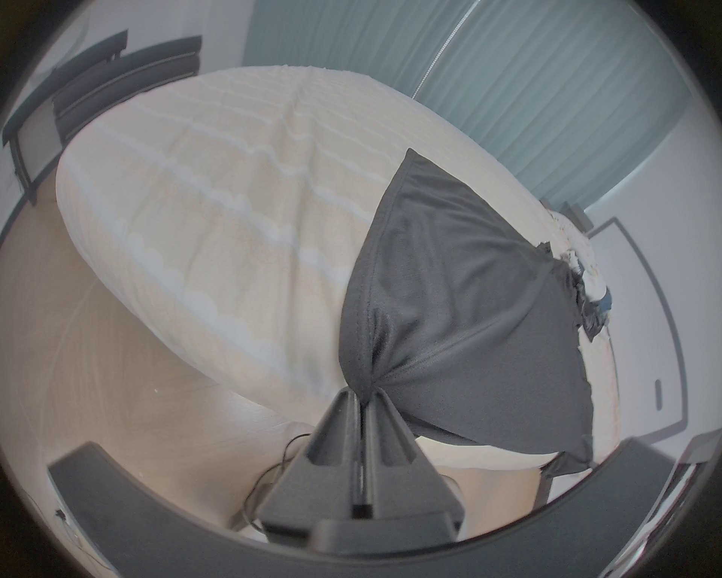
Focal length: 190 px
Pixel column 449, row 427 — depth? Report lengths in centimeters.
13.4
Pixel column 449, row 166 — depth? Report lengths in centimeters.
37.0
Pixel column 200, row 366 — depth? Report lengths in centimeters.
10.9
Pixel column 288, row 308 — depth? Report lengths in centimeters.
12.2
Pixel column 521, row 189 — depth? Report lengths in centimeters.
79.7
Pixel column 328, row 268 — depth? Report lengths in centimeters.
14.5
